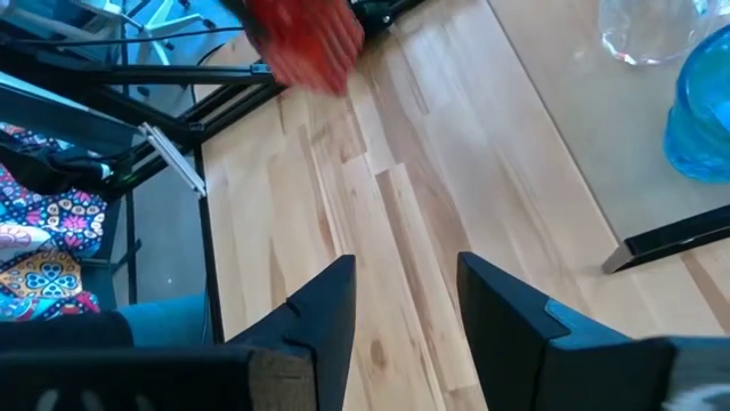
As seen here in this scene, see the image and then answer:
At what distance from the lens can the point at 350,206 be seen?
1.704 feet

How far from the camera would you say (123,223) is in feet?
7.315

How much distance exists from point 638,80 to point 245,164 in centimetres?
55.1

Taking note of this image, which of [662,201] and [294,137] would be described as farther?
[294,137]

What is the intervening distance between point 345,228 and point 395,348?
0.557 ft

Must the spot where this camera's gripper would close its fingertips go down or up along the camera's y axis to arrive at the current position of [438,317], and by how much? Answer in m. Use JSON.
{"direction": "down", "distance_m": 0.112}

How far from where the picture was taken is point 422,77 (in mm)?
513

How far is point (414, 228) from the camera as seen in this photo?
1.540 ft

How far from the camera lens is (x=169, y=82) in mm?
548

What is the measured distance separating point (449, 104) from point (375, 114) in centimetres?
10.9

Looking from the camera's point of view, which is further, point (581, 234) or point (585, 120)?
point (581, 234)

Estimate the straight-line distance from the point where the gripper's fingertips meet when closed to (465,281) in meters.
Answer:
0.019

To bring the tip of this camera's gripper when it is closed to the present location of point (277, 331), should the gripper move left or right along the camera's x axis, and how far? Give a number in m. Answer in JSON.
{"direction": "left", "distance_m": 0.026}

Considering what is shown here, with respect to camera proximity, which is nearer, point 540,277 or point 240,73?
point 540,277

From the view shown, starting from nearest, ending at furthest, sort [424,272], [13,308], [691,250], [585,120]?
1. [585,120]
2. [691,250]
3. [424,272]
4. [13,308]

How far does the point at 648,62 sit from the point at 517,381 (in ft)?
0.936

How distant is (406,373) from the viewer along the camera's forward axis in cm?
43.4

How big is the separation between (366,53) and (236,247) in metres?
0.370

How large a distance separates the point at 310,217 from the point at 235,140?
0.232 metres

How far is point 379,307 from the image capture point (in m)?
0.468

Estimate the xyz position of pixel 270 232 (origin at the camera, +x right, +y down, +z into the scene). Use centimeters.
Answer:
(-15.7, 4.1, 57.5)

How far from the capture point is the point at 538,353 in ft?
0.206

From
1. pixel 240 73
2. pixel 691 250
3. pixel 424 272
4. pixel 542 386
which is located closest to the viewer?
pixel 542 386

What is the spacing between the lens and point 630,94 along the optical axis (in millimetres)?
260

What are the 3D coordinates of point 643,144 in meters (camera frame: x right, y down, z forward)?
(0.185, -0.042, 0.249)

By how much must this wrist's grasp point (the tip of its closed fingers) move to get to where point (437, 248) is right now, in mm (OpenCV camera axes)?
(69, 33, 341)

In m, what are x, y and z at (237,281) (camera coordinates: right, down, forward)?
(-0.212, 0.120, 0.584)
